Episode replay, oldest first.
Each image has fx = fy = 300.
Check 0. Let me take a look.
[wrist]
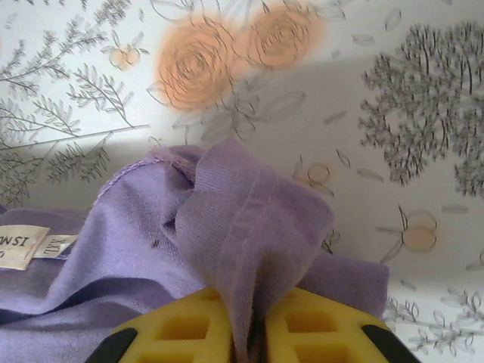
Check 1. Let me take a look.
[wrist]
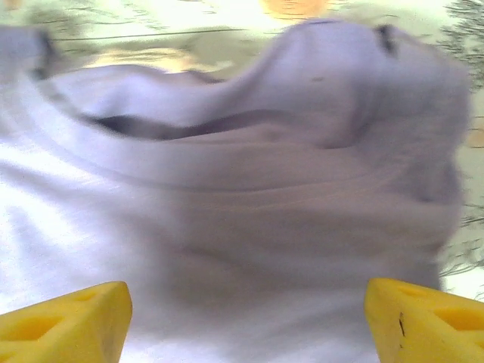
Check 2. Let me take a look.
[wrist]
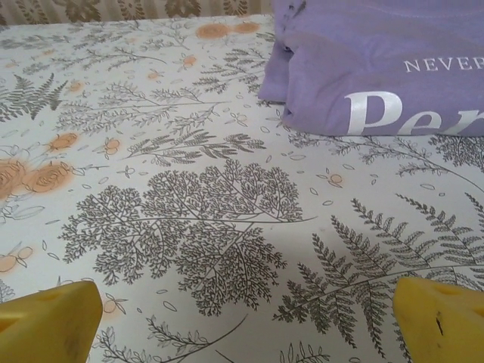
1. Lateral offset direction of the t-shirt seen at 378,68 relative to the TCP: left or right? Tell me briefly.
Right!
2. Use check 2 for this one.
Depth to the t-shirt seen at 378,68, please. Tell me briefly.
About 20.8 cm.
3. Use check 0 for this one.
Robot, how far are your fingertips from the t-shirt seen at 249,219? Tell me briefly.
Roughly 2.7 cm.
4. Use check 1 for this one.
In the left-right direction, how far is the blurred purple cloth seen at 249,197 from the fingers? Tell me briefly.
Approximately 0.1 cm right.
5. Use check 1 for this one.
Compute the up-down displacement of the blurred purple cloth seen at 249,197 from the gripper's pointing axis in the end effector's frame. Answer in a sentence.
I'd say 2.3 cm up.
